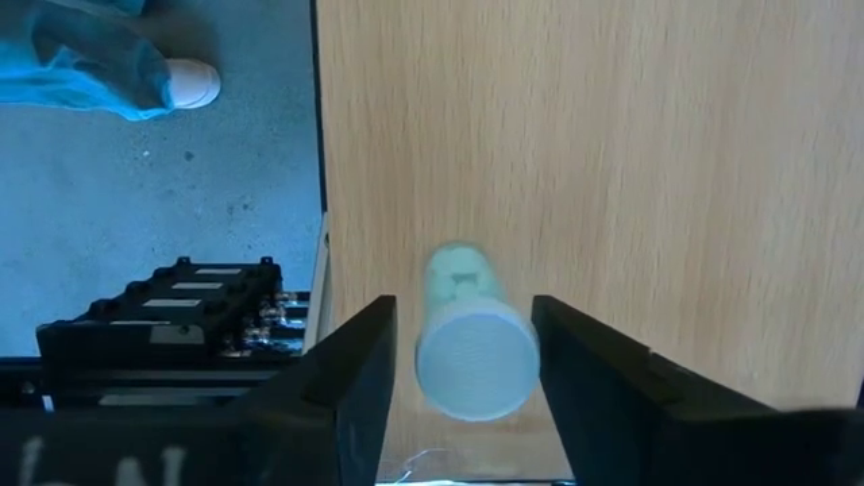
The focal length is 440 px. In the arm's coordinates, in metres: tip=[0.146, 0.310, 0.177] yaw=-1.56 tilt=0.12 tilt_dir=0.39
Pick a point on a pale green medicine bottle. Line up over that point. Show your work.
Pale green medicine bottle: pixel (465, 317)
Spot straight below the gripper: (470, 313)
Offset right in the picture ~ -0.002 m
Offset up in the picture ~ 0.011 m
Picture right, in the arm's axes = (cos(yaw), sin(yaw)) = (cos(-1.56), sin(-1.56)) = (0.011, -1.000)
Picture up, in the arm's axes = (-sin(yaw), cos(yaw)) = (1.000, 0.011)
Move = offset right * picture right + offset up * picture up = -0.002 * (0.011, -1.000) + 0.011 * (1.000, 0.011) = (0.011, 0.002) m
New position = tip + move = (0.146, 0.310) + (0.011, 0.002) = (0.157, 0.312) m
Distance to move = sqrt(0.011**2 + 0.002**2) = 0.011 m
Already lined up (within 0.02 m)? 0.011 < 0.02, so yes
